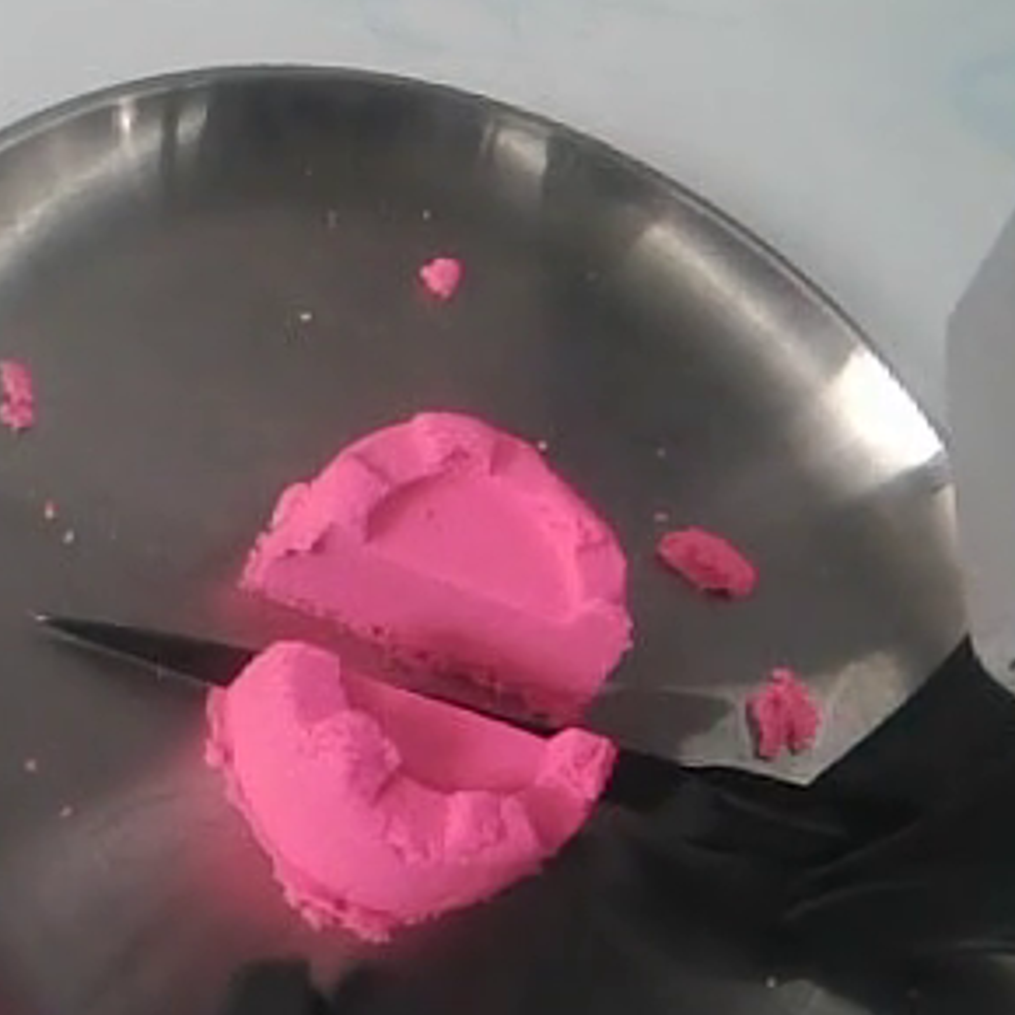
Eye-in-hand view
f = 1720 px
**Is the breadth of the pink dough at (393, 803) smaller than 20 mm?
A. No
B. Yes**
A. No

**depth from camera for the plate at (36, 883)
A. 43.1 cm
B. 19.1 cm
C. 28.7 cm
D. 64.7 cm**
C. 28.7 cm

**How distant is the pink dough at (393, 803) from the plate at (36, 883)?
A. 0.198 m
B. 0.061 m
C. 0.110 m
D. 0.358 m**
B. 0.061 m

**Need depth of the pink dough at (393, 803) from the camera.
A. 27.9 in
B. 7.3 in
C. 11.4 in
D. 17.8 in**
C. 11.4 in

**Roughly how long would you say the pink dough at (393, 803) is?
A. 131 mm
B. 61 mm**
B. 61 mm

